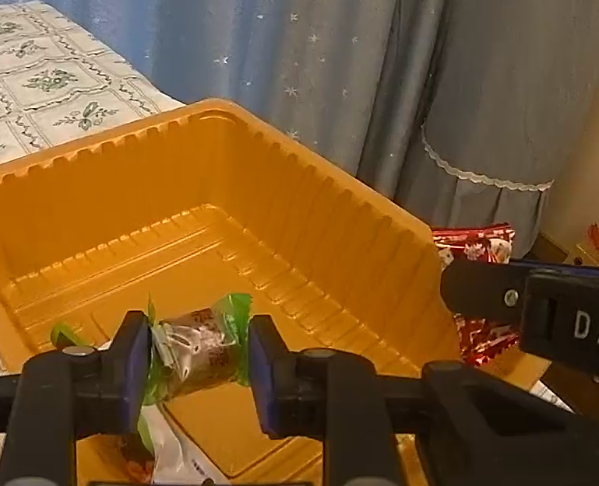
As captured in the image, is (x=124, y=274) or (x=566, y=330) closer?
(x=566, y=330)

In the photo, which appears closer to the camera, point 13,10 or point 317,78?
point 13,10

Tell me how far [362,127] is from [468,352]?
1203 mm

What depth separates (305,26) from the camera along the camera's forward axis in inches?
47.07

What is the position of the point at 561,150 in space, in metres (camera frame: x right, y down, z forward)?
(0.619, -0.199, 1.254)

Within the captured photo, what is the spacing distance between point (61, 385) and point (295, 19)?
1.20 metres

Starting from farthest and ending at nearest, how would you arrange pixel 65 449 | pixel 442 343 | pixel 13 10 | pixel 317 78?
1. pixel 317 78
2. pixel 13 10
3. pixel 442 343
4. pixel 65 449

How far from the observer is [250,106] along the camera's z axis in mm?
1247

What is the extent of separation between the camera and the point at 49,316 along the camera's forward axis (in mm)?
297

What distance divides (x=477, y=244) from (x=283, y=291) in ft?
0.53

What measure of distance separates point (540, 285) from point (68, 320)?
25.0 centimetres

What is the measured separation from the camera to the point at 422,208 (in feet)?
4.52

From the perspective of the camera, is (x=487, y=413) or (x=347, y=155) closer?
(x=487, y=413)

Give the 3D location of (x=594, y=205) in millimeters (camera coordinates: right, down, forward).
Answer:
(819, -82, 1456)

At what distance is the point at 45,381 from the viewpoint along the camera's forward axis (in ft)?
0.28

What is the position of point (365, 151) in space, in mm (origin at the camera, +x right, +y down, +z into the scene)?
(170, -229, 1459)

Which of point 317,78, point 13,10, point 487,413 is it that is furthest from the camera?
point 317,78

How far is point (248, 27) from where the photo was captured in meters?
1.07

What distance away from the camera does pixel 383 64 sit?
1.29m

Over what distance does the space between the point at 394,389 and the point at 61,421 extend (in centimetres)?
5.5

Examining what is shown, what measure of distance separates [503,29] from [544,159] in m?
0.33

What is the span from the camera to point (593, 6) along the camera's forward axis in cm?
101.3

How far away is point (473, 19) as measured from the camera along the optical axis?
1108 mm
